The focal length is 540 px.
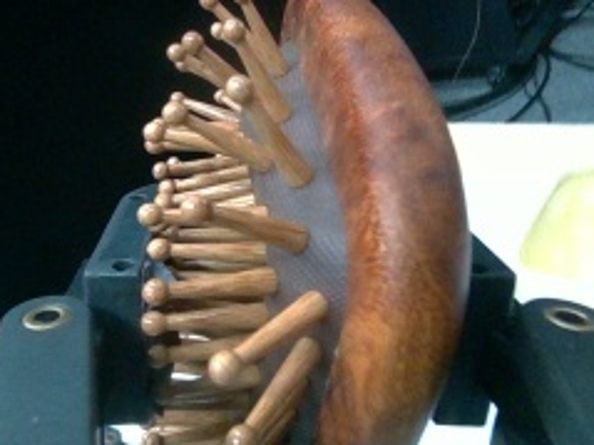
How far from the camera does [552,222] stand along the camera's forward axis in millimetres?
249

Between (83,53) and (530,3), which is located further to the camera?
(530,3)

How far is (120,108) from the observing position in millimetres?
1172

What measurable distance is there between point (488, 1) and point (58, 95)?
3.720 feet

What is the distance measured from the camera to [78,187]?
1.131 metres

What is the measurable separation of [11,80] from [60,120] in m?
0.128

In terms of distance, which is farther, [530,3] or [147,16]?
[530,3]

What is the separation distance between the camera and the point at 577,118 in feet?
4.841

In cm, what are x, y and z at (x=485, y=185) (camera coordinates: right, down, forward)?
(14.5, -3.0, 44.6)

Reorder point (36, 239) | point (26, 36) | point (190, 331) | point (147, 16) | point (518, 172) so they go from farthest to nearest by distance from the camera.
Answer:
point (147, 16)
point (36, 239)
point (26, 36)
point (518, 172)
point (190, 331)

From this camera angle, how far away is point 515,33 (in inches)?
62.30

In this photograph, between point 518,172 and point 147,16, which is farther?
point 147,16

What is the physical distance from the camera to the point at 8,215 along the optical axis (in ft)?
3.381

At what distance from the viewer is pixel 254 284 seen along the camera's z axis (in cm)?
8.5

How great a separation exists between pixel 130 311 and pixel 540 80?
70.31 inches

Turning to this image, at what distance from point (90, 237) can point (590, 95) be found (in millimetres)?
1326

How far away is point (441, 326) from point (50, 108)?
115.3 cm

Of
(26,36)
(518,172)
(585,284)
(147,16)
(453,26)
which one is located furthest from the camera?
(453,26)

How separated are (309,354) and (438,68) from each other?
1717 mm

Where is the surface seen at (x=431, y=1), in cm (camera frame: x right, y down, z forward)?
(35.7, -60.1, 149.9)

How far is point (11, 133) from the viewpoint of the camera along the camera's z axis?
1.006 metres

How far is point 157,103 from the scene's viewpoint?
4.081 ft

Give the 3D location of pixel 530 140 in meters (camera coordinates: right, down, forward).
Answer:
(0.194, -0.070, 0.485)
